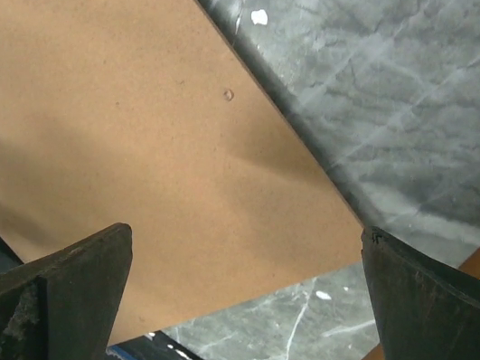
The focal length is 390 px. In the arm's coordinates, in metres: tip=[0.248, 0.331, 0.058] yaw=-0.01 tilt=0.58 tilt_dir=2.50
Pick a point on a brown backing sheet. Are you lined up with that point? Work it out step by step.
Brown backing sheet: pixel (57, 76)
Going straight down, the gripper lands at: (285, 187)
Error right in the image ≈ -0.136 m
Error up in the image ≈ 0.034 m
Image right, in the arm's axes = (cos(yaw), sin(yaw)) = (cos(-0.01), sin(-0.01)) = (1.000, -0.010)
Image up, in the arm's axes = (-sin(yaw), cos(yaw)) = (0.010, 1.000)
Move = error right × image right + error up × image up = -0.136 × (1.000, -0.010) + 0.034 × (0.010, 1.000) = (-0.136, 0.035) m
New position = tip + move = (0.248, 0.331) + (-0.136, 0.035) = (0.112, 0.366) m
Distance to move = √((-0.136)² + 0.035²) = 0.140 m
Lined up (within 0.02 m)? 0.140 ≥ 0.02, so no
